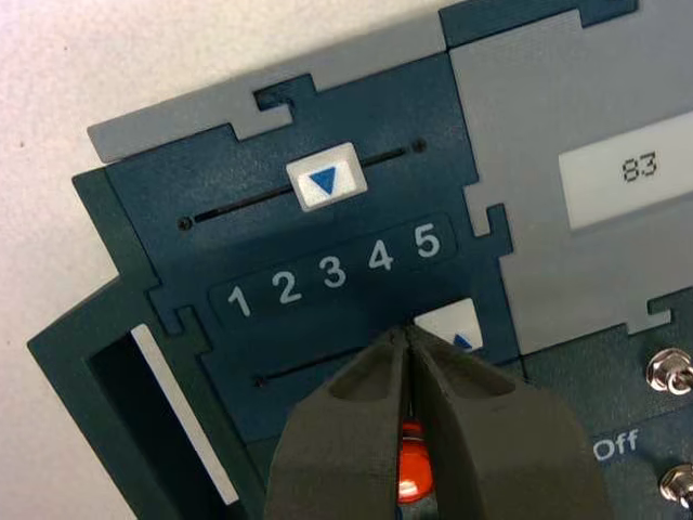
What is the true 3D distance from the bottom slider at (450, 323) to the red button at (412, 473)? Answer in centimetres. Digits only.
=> 5.4
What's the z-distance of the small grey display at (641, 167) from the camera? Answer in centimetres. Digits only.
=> 13.7
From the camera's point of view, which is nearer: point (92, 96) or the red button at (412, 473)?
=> red button at (412, 473)
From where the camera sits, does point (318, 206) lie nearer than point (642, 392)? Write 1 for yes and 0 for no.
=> 1
